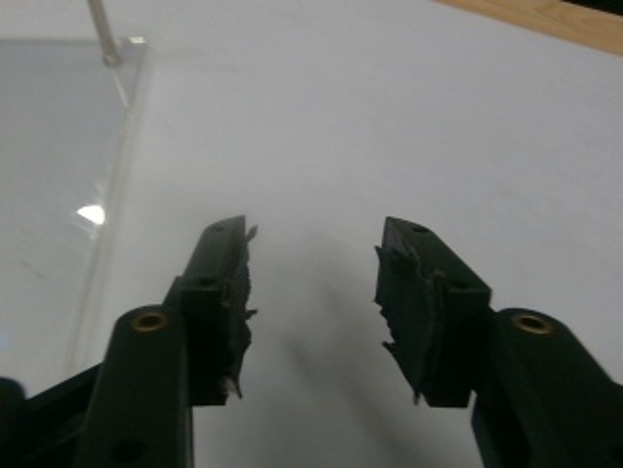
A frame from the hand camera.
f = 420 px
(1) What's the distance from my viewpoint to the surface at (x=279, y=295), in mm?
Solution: 144 millimeters
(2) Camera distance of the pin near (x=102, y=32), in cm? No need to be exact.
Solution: 19 centimeters
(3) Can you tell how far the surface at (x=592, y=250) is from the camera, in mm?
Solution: 172 millimeters
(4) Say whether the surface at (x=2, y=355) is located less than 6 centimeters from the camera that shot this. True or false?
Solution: false
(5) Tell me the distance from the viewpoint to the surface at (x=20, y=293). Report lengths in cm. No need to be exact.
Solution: 13 centimeters
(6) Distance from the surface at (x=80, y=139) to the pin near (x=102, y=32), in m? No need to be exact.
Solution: 0.06 meters
